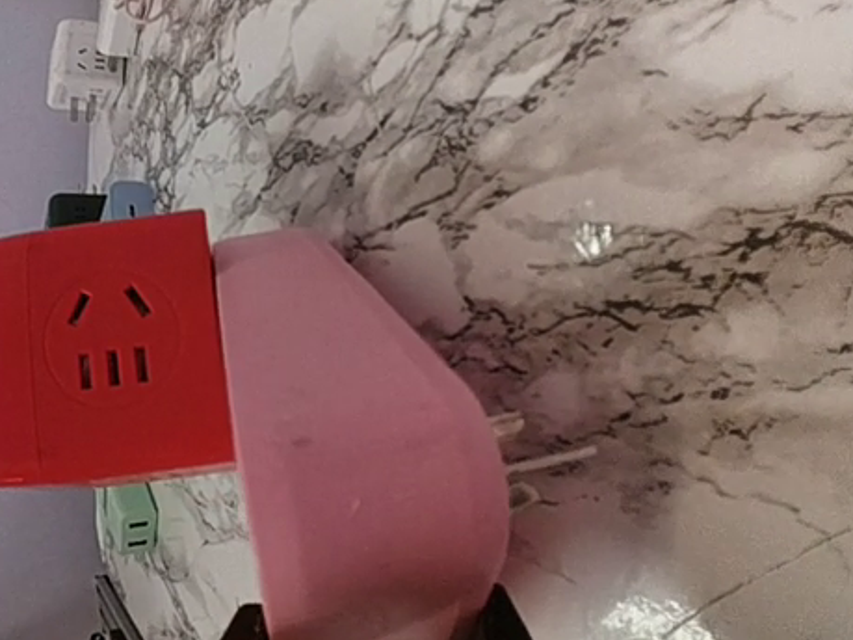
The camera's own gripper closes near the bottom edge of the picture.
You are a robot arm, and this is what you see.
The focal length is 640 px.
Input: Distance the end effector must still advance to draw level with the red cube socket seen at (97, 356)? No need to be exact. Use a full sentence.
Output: The axial distance from the jaws to the red cube socket seen at (97, 356) is 5 centimeters.
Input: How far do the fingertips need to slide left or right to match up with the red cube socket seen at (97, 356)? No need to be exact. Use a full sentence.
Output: I need to move sideways to line up with the red cube socket seen at (97, 356), and the move is 5 centimeters left.
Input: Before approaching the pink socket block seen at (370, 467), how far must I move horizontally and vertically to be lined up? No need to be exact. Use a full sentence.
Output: Before approaching the pink socket block seen at (370, 467), the arm must first move 0 centimeters right and 4 centimeters up.
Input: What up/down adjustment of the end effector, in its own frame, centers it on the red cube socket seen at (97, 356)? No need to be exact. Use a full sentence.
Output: In the wrist view, the vertical jog that puts the tool tip in line with the red cube socket seen at (97, 356) is 2 centimeters up.
